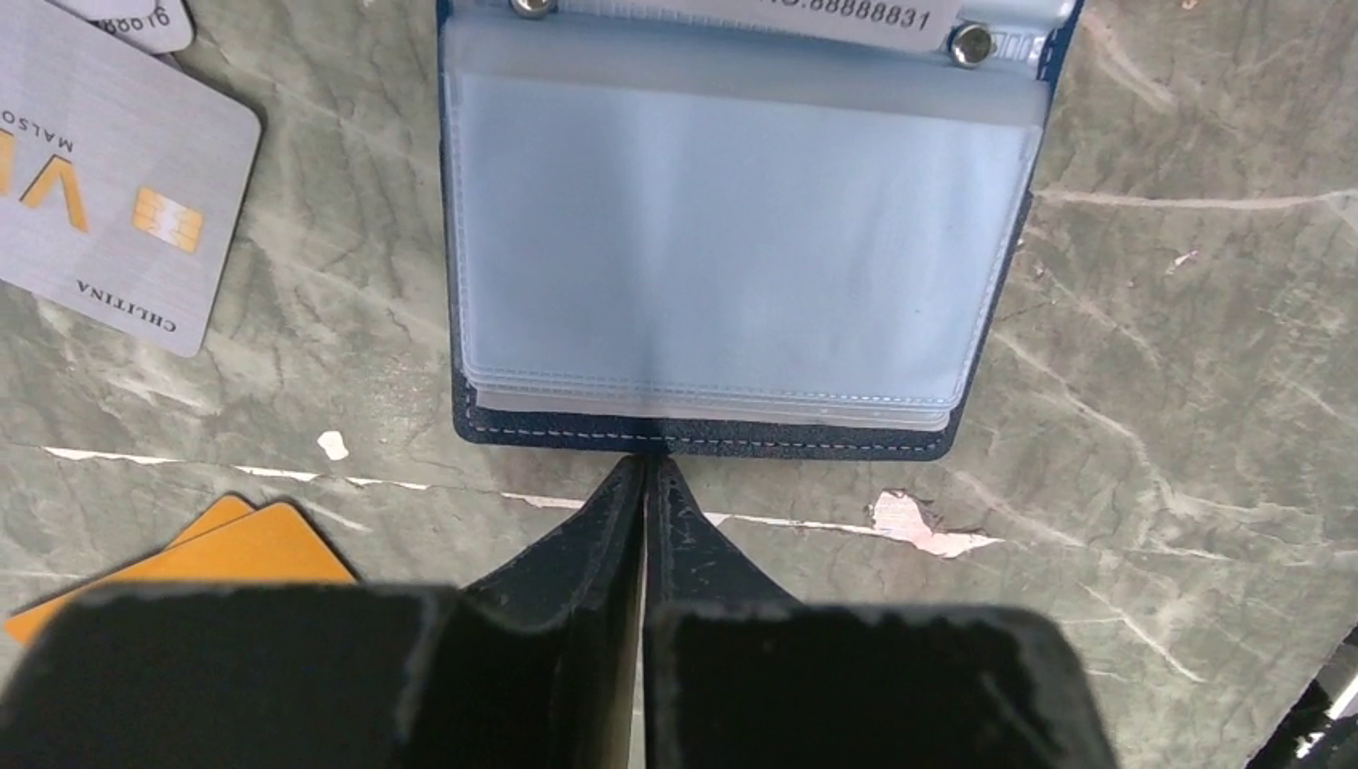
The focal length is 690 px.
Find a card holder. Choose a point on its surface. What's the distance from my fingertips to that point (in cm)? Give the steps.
Where the fingertips would meet: at (648, 470), depth ≈ 14.9 cm
Card holder: at (721, 257), depth ≈ 12.1 cm
Forward = object depth - fingertip depth = 12.1 - 14.9 = -2.8 cm
Right of the fingertips ≈ 1.4 cm
Down from the fingertips ≈ -4.0 cm
Total distance = √(forward² + right² + down²) = √((-2.8)² + 1.4² + (-4.0)²) = 5.1 cm
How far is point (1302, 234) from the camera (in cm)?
13.2
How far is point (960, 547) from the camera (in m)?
0.164
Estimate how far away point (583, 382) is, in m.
0.131
